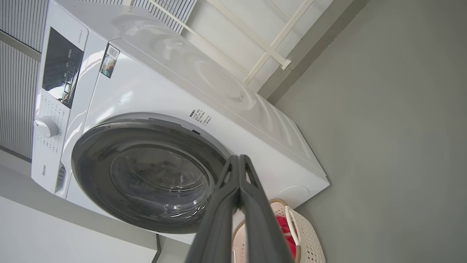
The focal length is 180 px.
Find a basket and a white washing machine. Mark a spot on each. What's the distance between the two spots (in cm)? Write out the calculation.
Basket: pixel (308, 247), depth: about 43.9 cm
White washing machine: pixel (146, 113), depth: about 41.2 cm
Difference in the image plane: about 50.7 cm
Depth difference = 43.9 - 41.2 = 2.7 cm
Total distance = sqrt(difference in the image plane^2 + depth difference^2) = sqrt(50.7^2 + 2.7^2) = 50.8 cm
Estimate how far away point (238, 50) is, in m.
1.298
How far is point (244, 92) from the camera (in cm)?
69.1
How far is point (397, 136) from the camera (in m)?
0.472
